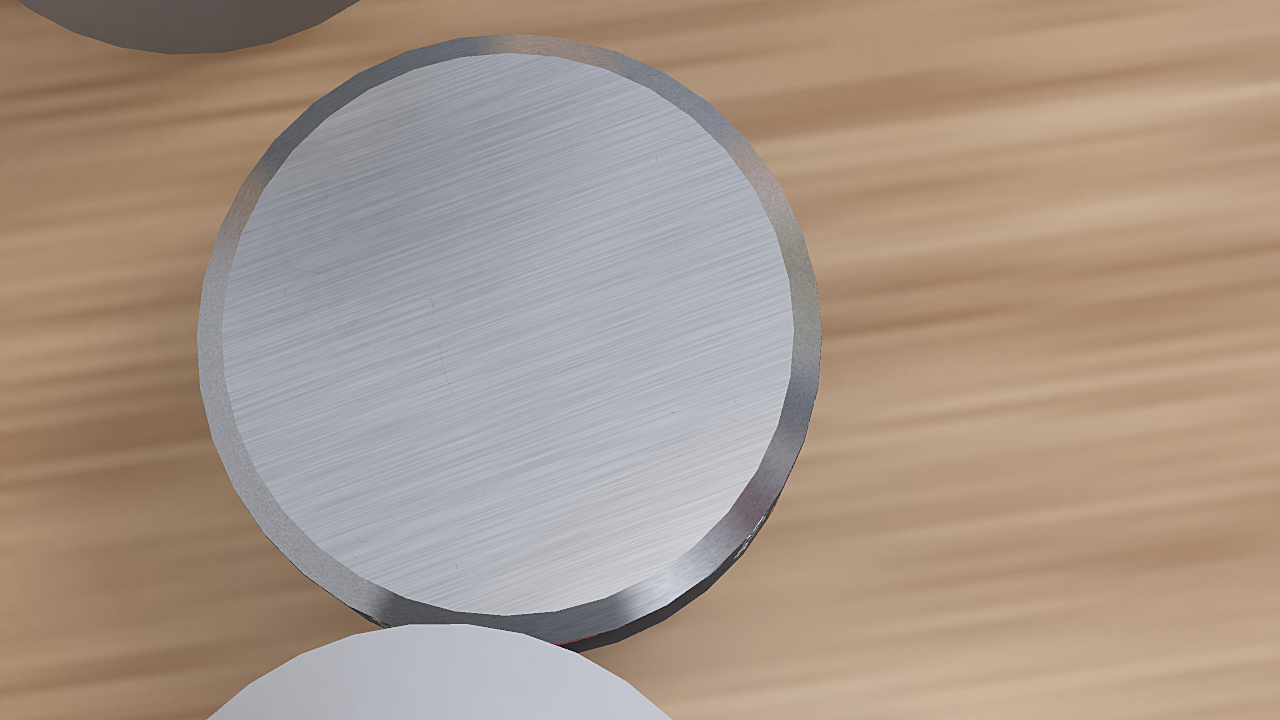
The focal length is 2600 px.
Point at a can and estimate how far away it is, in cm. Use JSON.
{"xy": [511, 341], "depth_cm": 34.9}
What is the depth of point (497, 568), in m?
0.34
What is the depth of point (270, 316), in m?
0.35
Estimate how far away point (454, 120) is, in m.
0.35
